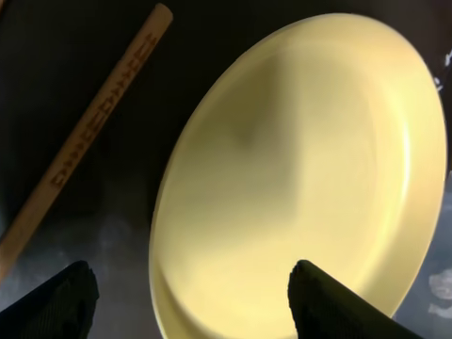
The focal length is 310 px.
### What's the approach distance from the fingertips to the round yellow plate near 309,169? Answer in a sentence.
The gripper's remaining advance to be level with the round yellow plate near 309,169 is 70 millimetres.

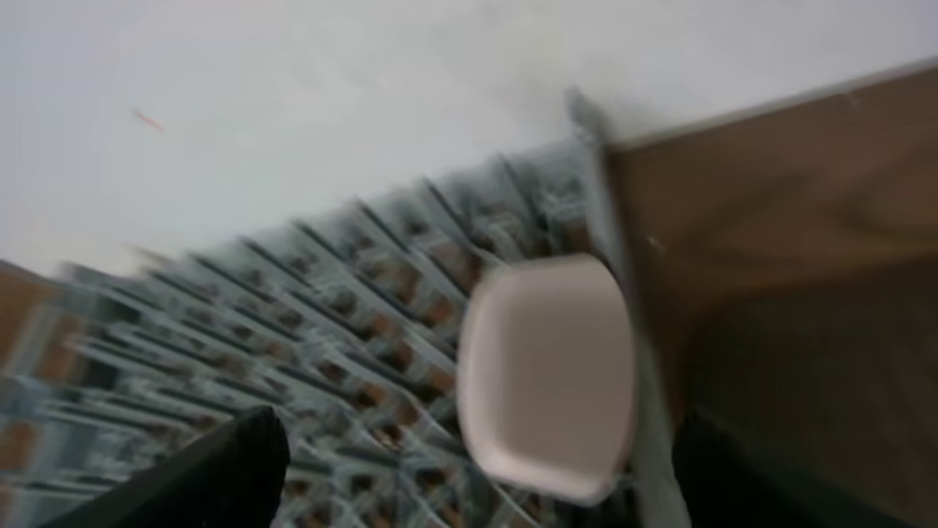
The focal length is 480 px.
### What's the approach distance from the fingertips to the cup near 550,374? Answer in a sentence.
The gripper's remaining advance to be level with the cup near 550,374 is 85 millimetres.

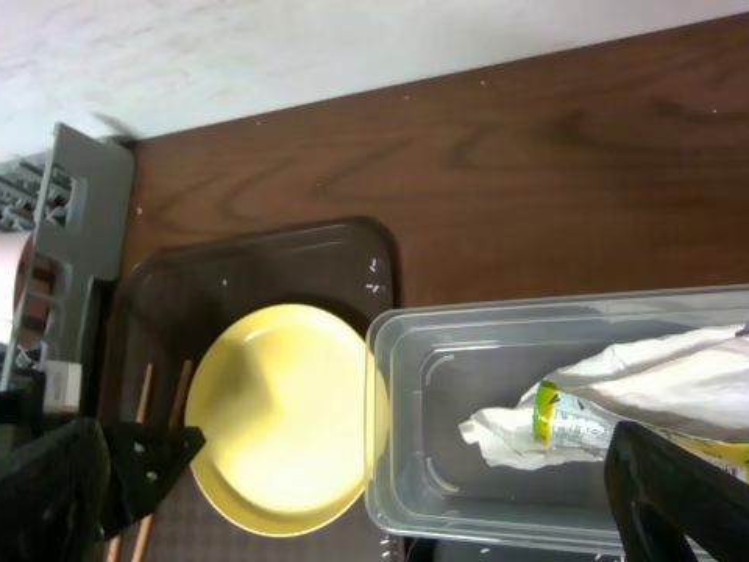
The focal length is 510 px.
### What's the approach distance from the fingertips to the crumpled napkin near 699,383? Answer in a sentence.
The gripper's remaining advance to be level with the crumpled napkin near 699,383 is 191 millimetres.

